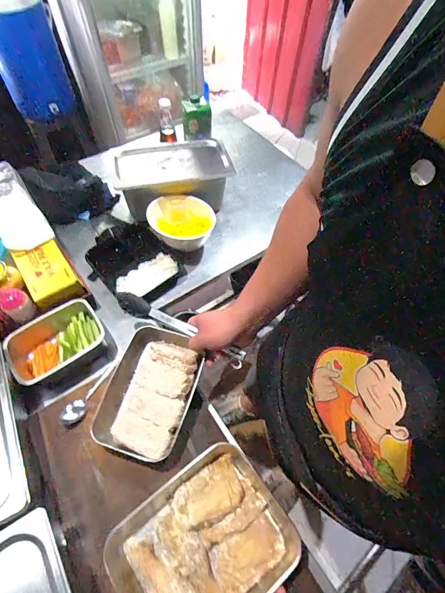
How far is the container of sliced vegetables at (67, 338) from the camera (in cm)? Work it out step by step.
Edge pixels: (10, 371), (100, 320)
Actual size: about 22.7 cm
Apparent size = sqrt((100 - 10)^2 + (371 - 320)^2) = 103 px
Focal length: about 320 px
Depth = focal length * actual size / apparent size = 320 * 22.7 / 103 = 70.5 cm
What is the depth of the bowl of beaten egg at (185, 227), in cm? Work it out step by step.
Edge pixels: (146, 219), (216, 219)
Actual size: about 18.7 cm
Apparent size = 216 - 146 = 70 px
Depth = focal length * actual size / apparent size = 320 * 18.7 / 70 = 85.5 cm
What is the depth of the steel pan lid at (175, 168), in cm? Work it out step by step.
Edge pixels: (115, 171), (230, 158)
Actual size: about 31.8 cm
Apparent size = sqrt((230 - 115)^2 + (171 - 158)^2) = 116 px
Depth = focal length * actual size / apparent size = 320 * 31.8 / 116 = 87.7 cm
